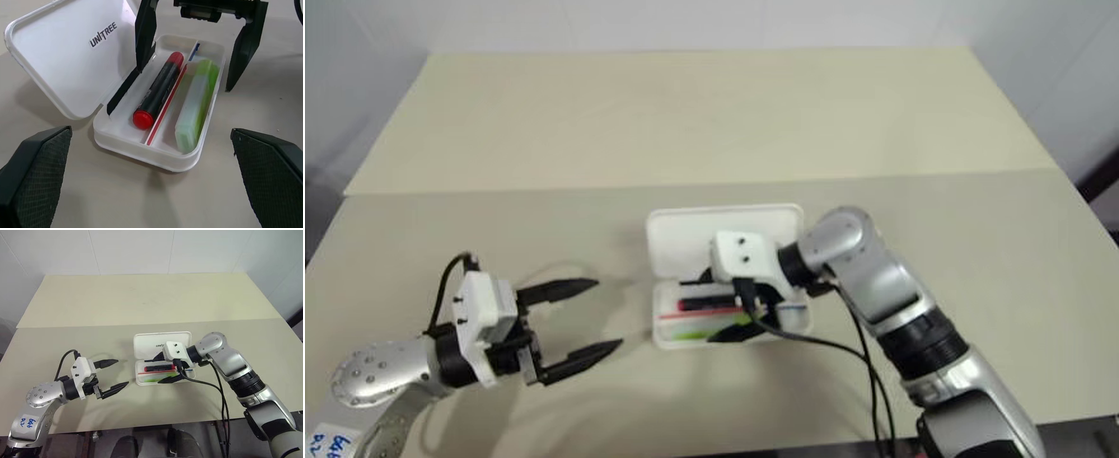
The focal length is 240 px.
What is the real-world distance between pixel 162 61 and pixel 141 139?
0.122 metres

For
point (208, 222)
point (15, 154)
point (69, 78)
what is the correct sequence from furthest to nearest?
point (69, 78), point (208, 222), point (15, 154)

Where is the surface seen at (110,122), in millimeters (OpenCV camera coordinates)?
(-36, 7, 208)

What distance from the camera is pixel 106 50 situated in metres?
0.231

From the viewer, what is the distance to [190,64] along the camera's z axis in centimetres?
26.1

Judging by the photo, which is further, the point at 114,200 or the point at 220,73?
the point at 220,73

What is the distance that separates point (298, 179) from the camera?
0.213 ft

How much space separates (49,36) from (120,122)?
0.295 feet

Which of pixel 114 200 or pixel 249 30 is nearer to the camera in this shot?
pixel 114 200

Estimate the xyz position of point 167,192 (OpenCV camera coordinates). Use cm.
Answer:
(1.1, 5.4, 16.3)

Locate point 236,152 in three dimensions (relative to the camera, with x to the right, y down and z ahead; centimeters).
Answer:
(3.6, 1.6, 10.3)

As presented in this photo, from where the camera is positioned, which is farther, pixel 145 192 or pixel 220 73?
pixel 220 73

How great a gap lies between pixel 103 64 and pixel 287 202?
0.627 feet

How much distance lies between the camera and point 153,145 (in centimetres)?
19.2

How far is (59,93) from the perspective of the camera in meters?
0.173

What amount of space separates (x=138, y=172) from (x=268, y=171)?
0.110m

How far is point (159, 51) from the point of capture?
30.1 centimetres

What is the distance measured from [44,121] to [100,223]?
110 mm

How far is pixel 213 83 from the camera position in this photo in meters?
0.237

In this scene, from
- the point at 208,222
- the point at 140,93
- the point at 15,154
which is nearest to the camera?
the point at 15,154

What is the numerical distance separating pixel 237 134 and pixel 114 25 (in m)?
0.195

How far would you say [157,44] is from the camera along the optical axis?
0.302 m

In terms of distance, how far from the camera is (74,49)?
0.656 feet
